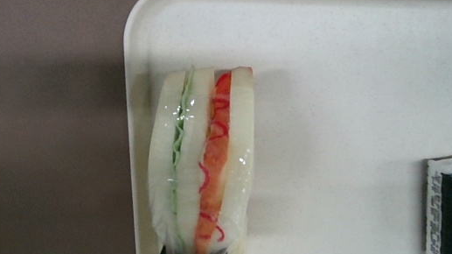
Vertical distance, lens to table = 209 mm.
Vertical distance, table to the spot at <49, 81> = 0 mm.
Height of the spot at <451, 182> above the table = 22 mm.
